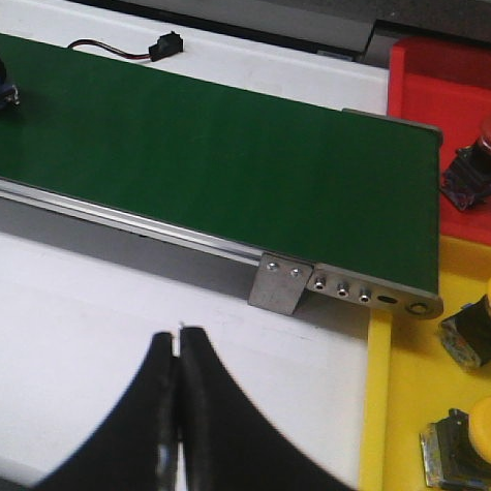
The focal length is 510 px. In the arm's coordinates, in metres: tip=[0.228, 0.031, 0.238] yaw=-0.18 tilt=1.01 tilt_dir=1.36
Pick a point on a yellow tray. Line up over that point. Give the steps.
Yellow tray: at (416, 381)
Going straight down, the gripper lands: below the image
Offset right in the image ≈ 0.168 m
Offset up in the image ≈ 0.086 m
Image right, in the arm's axes = (cos(yaw), sin(yaw)) = (cos(-0.18), sin(-0.18)) = (0.984, -0.179)
Image up, in the arm's axes = (-sin(yaw), cos(yaw)) = (0.179, 0.984)
Move = offset right × image right + offset up × image up = 0.168 × (0.984, -0.179) + 0.086 × (0.179, 0.984) = (0.181, 0.055) m
Target = tip + move = (0.228, 0.031) + (0.181, 0.055) = (0.409, 0.086) m
Length of the move = √(0.181² + 0.055²) = 0.189 m
Lined up to begin with (within 0.02 m)? 0.189 ≥ 0.02, so no
